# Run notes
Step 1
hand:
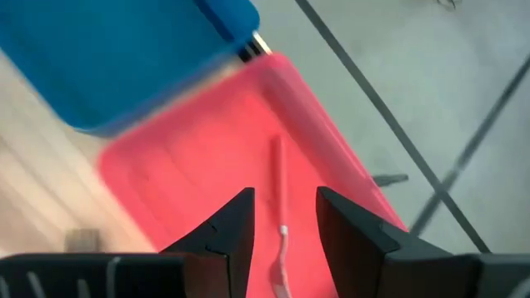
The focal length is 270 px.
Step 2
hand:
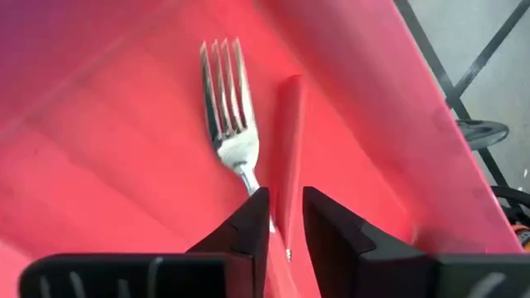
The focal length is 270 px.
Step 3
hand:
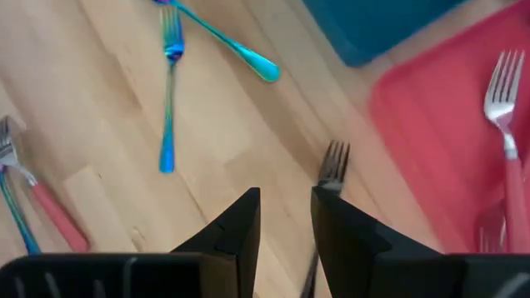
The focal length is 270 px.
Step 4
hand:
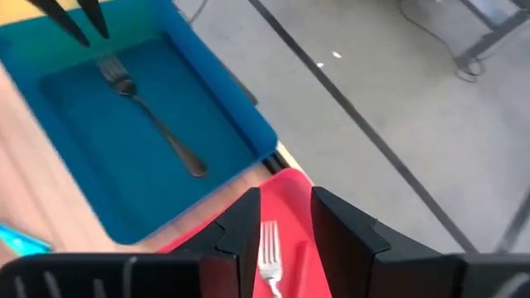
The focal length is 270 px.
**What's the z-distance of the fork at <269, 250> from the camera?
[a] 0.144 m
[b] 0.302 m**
b

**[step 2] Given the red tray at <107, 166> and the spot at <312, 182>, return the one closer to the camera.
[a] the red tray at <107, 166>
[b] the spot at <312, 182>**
a

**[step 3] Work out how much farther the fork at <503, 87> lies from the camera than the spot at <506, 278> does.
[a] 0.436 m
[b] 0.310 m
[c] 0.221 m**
c

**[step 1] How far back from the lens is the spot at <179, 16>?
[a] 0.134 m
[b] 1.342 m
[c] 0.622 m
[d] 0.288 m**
d

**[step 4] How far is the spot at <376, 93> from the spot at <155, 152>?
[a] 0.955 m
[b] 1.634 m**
b

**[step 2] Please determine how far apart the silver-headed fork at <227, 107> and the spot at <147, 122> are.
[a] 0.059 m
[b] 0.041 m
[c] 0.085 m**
b

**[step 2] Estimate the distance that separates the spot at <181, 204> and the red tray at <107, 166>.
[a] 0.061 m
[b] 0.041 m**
b

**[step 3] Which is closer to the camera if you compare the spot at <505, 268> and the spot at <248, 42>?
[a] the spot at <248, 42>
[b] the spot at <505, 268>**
b

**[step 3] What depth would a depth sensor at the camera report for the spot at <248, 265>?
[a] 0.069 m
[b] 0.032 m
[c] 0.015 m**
a

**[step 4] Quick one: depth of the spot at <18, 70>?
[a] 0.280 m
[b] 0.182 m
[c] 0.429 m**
a

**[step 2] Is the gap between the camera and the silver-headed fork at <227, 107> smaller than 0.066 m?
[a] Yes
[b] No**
b

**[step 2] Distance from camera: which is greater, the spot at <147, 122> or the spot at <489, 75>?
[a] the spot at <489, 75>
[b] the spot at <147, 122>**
a

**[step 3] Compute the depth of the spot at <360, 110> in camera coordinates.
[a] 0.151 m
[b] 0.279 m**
b

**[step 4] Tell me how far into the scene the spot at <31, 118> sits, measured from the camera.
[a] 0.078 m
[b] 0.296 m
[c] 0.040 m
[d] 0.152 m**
b

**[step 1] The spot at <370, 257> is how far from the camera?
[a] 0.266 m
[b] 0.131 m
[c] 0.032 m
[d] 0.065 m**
d

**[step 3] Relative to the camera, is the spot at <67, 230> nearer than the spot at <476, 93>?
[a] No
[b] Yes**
a

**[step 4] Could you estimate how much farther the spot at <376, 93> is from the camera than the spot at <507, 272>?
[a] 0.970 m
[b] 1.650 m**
b

